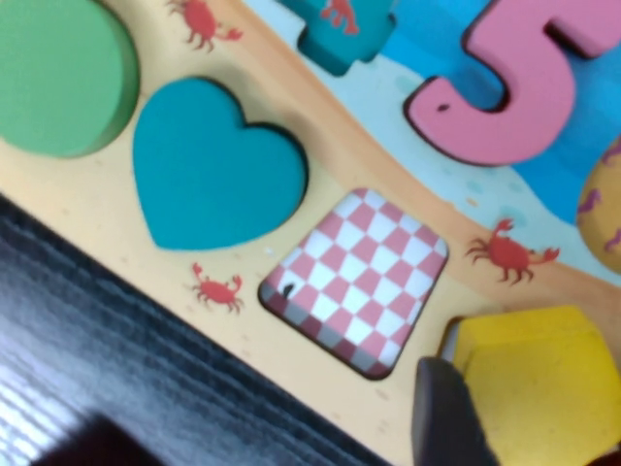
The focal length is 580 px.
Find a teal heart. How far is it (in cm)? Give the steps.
Location: (220, 180)
Opposite edges: (206, 80), (232, 244)
Apparent span = sqrt((232 - 206)**2 + (244 - 80)**2) = 166 px
Physical span ~ 3.2 cm
Depth = focal length * physical span / apparent span = 580 * 3.2 / 166 = 11.2 cm
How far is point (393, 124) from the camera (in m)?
0.117
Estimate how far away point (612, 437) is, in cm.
11.2
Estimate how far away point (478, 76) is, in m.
0.109
